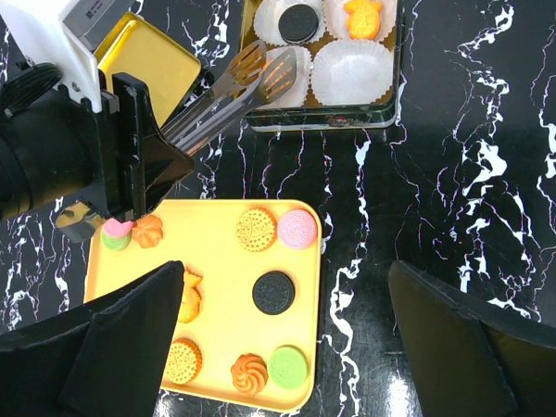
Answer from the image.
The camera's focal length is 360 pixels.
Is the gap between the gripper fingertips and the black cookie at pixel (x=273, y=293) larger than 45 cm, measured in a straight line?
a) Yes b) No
b
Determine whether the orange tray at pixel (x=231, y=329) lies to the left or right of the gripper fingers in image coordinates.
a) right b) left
b
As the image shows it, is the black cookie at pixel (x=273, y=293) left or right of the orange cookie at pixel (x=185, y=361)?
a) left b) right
b
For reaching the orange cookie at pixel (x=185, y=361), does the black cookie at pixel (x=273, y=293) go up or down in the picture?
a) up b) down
b
